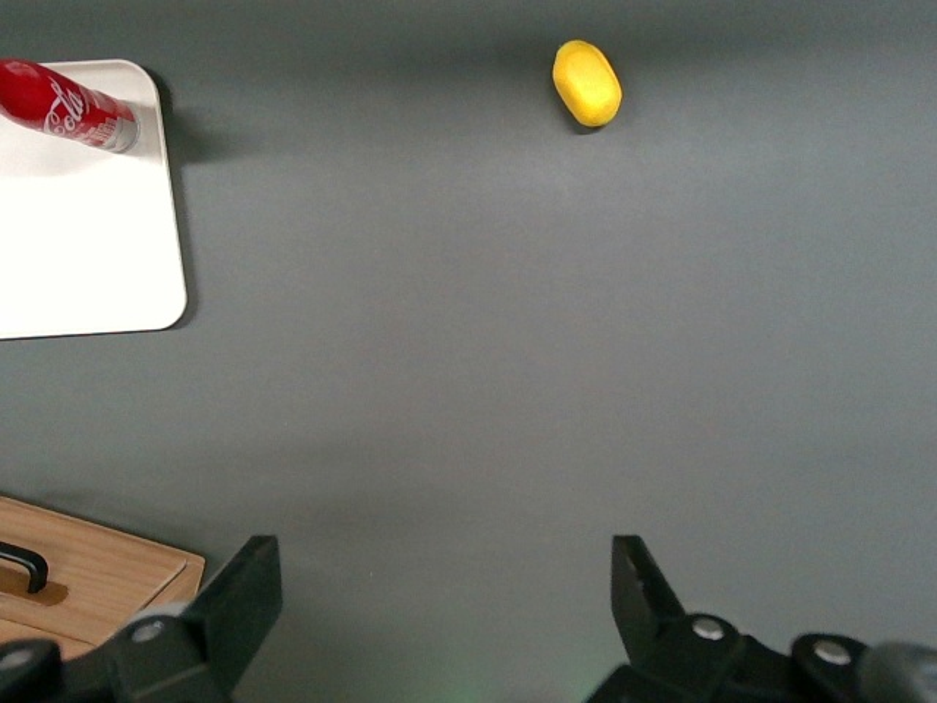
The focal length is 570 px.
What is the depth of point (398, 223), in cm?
59.3
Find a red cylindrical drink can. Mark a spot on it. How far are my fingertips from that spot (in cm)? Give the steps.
Where the fingertips would meet: pixel (440, 546), depth ~ 15.5 cm
Red cylindrical drink can: pixel (66, 107), depth ~ 47.6 cm
Forward = object depth - fingertip depth = 47.6 - 15.5 = 32.1 cm
Right of the fingertips ~ -33.8 cm
Down from the fingertips ~ -26.2 cm
Total distance = sqrt(forward**2 + right**2 + down**2) = sqrt(32.1**2 + (-33.8)**2 + (-26.2)**2) = 53.5 cm
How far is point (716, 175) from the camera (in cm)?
59.1
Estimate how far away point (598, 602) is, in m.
0.667
